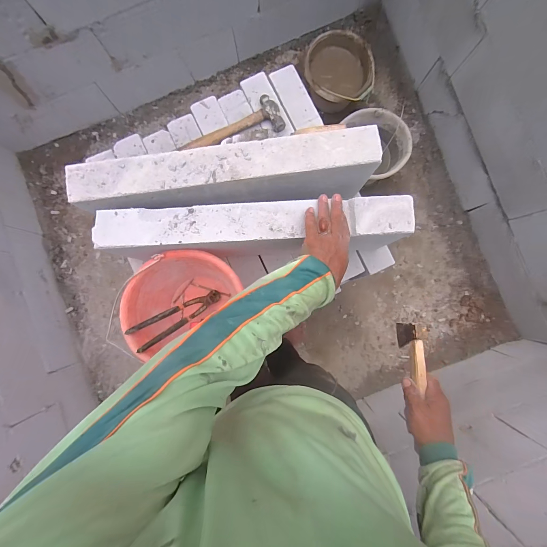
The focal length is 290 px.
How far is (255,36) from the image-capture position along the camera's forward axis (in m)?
1.220

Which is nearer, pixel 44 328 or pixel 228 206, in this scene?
pixel 228 206

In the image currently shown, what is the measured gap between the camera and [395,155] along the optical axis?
1.184 meters

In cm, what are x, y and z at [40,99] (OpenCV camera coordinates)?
(-88.6, -66.3, 109.9)

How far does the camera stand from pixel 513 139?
94.8 cm

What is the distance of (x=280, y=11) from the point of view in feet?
4.001

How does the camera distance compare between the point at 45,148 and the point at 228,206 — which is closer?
the point at 228,206

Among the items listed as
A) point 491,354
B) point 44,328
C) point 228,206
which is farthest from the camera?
point 491,354

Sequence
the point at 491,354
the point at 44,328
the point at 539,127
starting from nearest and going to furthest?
the point at 539,127
the point at 44,328
the point at 491,354

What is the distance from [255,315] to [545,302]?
1246mm

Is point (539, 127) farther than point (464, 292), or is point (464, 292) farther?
point (464, 292)

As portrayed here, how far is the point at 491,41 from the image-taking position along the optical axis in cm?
90.2

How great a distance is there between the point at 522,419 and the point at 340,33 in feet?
4.886

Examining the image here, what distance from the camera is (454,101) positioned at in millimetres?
1120

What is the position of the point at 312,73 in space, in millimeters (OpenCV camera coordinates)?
(159, -821, 1185)

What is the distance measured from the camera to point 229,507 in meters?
0.194

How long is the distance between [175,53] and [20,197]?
0.866 metres

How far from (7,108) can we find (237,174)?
1.122 m

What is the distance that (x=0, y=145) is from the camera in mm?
1165

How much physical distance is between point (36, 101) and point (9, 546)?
4.772ft

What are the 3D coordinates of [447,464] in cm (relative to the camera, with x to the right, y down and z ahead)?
(25.5, 28.1, 42.4)

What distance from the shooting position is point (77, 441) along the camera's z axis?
0.683 ft

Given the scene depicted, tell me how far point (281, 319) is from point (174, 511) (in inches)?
8.78
